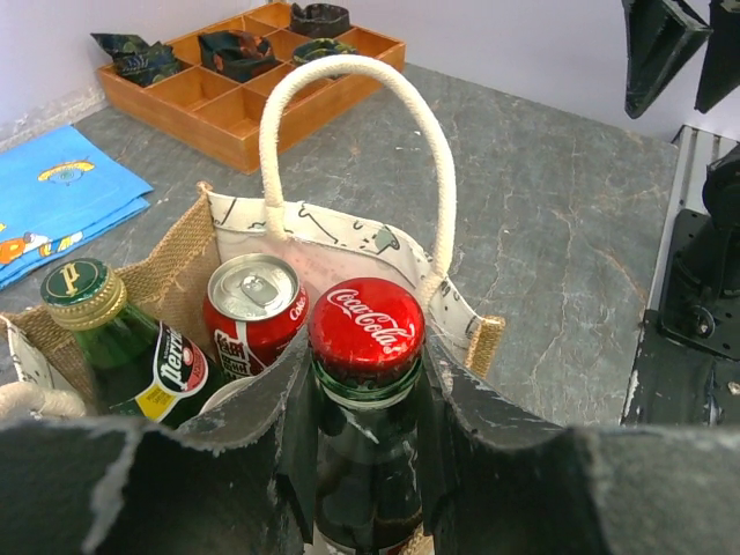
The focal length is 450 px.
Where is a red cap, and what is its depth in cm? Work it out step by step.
Pixel: (365, 324)
Endpoints: (309, 325), (424, 335)
Size in pixels = √((424 - 309)² + (335 - 325)²) = 115 px
Physical size ≈ 2.7 cm
Depth = focal length · physical size / size in pixels = 450 · 2.7 / 115 = 10.6 cm
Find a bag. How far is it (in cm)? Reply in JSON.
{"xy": [330, 245], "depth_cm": 28.3}
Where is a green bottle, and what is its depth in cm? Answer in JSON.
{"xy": [150, 372], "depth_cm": 21.2}
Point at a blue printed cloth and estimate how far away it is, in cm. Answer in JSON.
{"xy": [67, 193], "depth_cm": 47.7}
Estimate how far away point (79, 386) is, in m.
0.225
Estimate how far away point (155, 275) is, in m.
0.240
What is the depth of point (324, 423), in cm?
10.7
